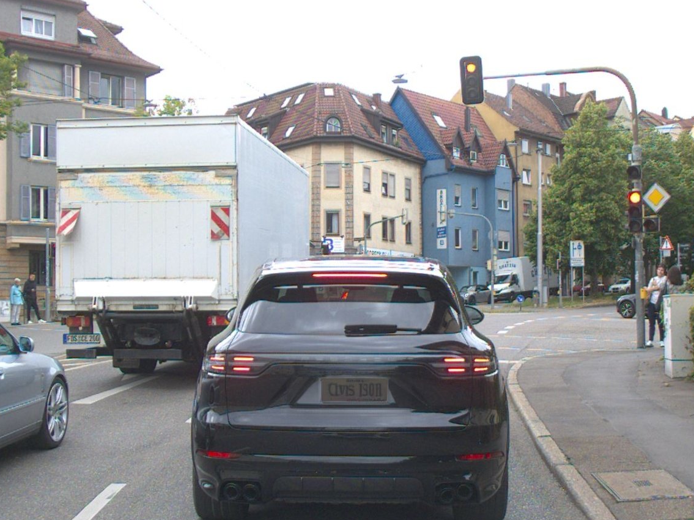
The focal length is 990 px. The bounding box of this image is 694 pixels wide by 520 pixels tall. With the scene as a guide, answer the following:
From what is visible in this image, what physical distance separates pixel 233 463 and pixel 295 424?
429 mm

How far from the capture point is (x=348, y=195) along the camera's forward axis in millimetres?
69300

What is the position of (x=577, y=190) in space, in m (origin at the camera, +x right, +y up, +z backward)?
(14.98, 4.28, -64.43)

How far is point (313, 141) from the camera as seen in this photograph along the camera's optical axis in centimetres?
6908

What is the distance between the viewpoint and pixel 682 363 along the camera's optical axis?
12.9m

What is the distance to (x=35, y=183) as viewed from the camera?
53039 millimetres

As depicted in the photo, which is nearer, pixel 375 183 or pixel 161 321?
pixel 161 321

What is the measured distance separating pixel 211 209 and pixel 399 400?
8023mm

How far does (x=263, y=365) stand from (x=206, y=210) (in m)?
7.72

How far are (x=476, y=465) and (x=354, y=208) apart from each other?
6417 cm

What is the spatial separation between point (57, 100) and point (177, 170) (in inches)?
1716

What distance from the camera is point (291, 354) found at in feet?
18.9

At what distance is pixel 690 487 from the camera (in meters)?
6.79

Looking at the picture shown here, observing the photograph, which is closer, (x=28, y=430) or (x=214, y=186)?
(x=28, y=430)

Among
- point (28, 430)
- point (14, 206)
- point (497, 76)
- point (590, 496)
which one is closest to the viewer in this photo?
point (590, 496)

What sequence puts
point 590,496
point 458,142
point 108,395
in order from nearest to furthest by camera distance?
point 590,496, point 108,395, point 458,142

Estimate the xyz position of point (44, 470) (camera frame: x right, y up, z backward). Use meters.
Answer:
(-2.43, -1.61, -7.88)

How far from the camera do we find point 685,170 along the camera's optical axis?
248 feet

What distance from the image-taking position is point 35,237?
2081 inches

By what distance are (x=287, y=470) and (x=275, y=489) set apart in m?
0.14

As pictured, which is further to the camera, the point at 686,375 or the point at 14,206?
the point at 14,206

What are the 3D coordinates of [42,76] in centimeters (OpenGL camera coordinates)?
(-1669, 960, -5417)

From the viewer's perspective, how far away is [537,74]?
21.9m
